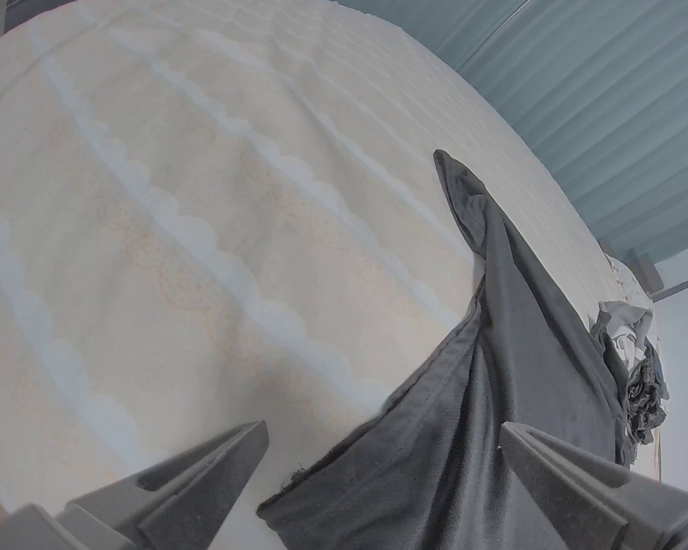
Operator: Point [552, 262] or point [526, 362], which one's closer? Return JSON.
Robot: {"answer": "point [526, 362]"}
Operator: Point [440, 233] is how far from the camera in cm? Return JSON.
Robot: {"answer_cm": 20}
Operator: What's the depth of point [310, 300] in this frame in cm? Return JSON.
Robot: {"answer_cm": 12}
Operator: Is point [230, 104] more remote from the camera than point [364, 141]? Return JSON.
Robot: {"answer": false}
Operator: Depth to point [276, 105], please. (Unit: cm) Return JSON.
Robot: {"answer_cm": 18}
